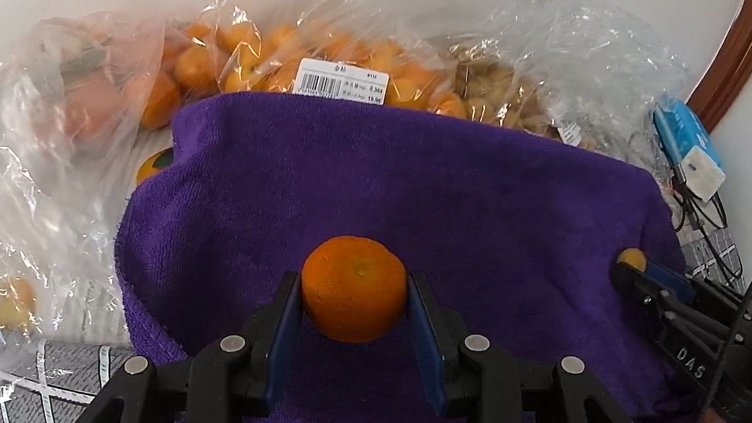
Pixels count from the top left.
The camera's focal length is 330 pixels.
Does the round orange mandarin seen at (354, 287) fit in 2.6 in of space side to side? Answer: yes
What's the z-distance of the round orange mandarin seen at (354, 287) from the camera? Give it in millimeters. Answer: 101
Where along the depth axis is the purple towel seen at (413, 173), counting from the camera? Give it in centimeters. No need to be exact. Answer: 18
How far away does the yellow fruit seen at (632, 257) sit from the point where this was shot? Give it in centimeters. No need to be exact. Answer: 16
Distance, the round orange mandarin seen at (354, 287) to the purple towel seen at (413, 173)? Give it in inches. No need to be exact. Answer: 4
